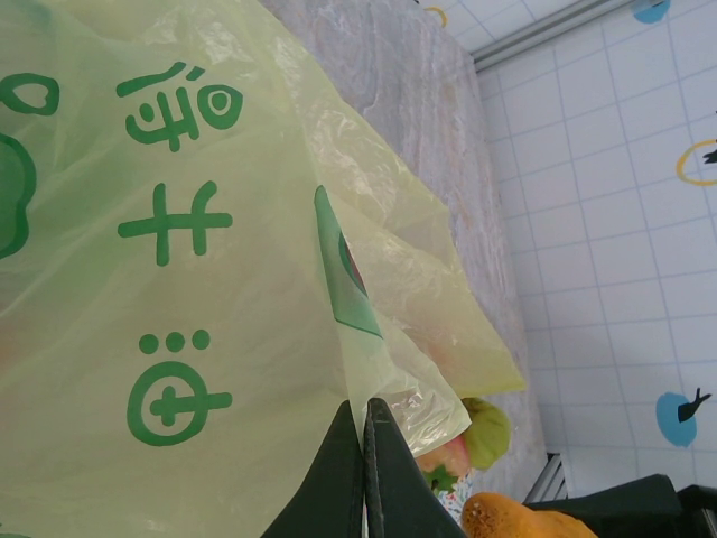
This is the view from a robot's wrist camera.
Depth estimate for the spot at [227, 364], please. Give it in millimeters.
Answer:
That's 201 millimeters.
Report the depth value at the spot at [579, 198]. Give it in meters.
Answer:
Roughly 0.734 meters.
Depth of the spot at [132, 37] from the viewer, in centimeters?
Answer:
Depth: 21.7 centimeters.
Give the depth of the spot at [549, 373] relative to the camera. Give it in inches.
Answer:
Its depth is about 30.2 inches.
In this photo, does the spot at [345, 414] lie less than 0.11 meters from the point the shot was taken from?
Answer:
Yes.
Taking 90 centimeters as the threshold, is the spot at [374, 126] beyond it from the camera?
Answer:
No.
